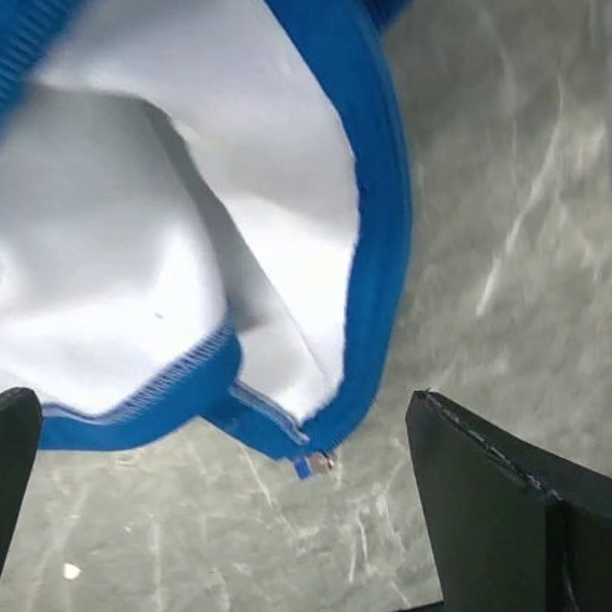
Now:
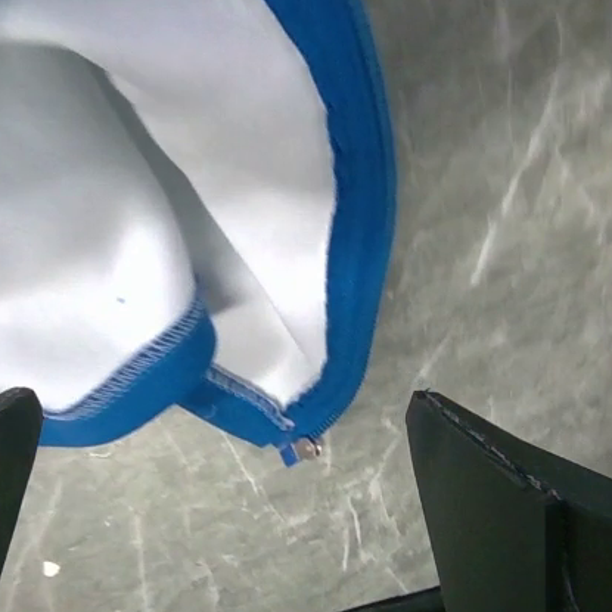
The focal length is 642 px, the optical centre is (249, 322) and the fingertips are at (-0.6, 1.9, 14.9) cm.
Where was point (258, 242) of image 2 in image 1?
[286, 267]
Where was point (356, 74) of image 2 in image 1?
[381, 127]
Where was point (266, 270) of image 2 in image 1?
[291, 292]
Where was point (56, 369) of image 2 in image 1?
[97, 376]
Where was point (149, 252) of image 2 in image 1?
[188, 272]
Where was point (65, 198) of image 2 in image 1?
[118, 222]
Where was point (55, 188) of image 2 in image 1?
[110, 212]
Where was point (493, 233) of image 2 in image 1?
[497, 269]
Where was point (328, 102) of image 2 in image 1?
[356, 150]
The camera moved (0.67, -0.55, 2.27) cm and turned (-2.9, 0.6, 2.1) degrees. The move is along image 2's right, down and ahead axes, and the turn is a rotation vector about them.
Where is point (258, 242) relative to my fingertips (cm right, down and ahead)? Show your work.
Match in image 1: (286, 267)
Lens distortion: small
With the camera's turn undone = (286, 267) rotated by (2.9, -0.6, -2.1) degrees = (277, 233)
Disparity in x = 277 - 258 = 19 px
Pixels from centre = 277 - 249 = 28 px
Depth = (focal length * move right - pixels from centre * move ahead) / disparity = (642 * 0.67 - 28 * 2.27) / 19 = (430.14 - 63.56) / 19 = 366.58 / 19 = 19.3 cm
Right of the camera = (x - centre x) * depth / focal length = (258 - 249) * 19.3 / 642 = 0.3 cm
Down from the camera = (y - centre y) * depth / focal length = (242 - 322) * 19.3 / 642 = -2.4 cm
From the fingertips = (right, down, depth) - fingertips = (0.3, -2.4, 19.3) - (-0.6, 1.9, 14.9) = (0.9, -4.3, 4.4) cm
Between the fingers? no
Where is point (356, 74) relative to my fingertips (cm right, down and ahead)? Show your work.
Match in image 1: (381, 127)
Lens distortion: small
With the camera's turn undone = (381, 127) rotated by (2.9, -0.6, -2.1) degrees = (368, 87)
Disparity in y = 87 - 74 = 13 px
Pixels from centre = 87 - 322 = -235 px
Depth = (focal length * move down - pixels from centre * move ahead) / disparity = (642 * (-0.55) - (-235) * 2.27) / 13 = (-353.1 - (-533.45)) / 13 = 180.35 / 13 = 13.9 cm
Right of the camera = (x - centre x) * depth / focal length = (356 - 249) * 13.9 / 642 = 2.3 cm
Down from the camera = (y - centre y) * depth / focal length = (74 - 322) * 13.9 / 642 = -5.4 cm
From the fingertips = (right, down, depth) - fingertips = (2.3, -5.4, 13.9) - (-0.6, 1.9, 14.9) = (2.9, -7.3, -1.0) cm
Between the fingers? no
